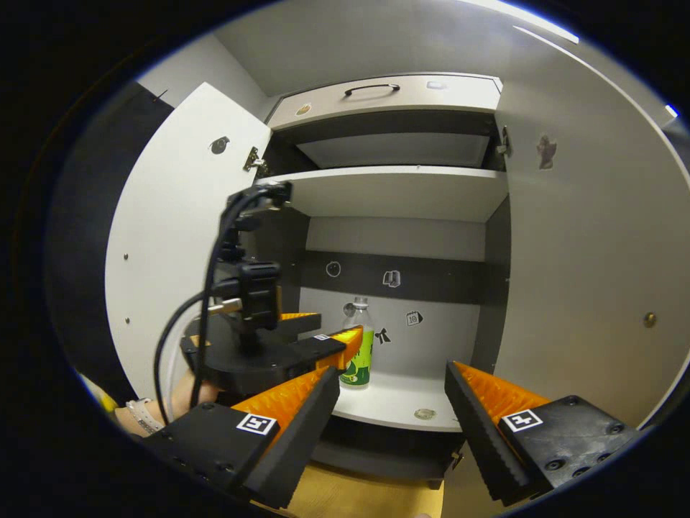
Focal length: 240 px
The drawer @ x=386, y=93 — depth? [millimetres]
Around 345 millimetres.
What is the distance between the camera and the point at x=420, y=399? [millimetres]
I'd say 340 millimetres.
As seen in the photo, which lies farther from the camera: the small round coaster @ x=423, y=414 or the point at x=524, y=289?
The small round coaster @ x=423, y=414 is more distant.
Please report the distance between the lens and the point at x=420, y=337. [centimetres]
49.1 centimetres, roughly.
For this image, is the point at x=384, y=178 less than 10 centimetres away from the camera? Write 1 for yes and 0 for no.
0
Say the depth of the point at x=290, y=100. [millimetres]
Its depth is about 441 millimetres.
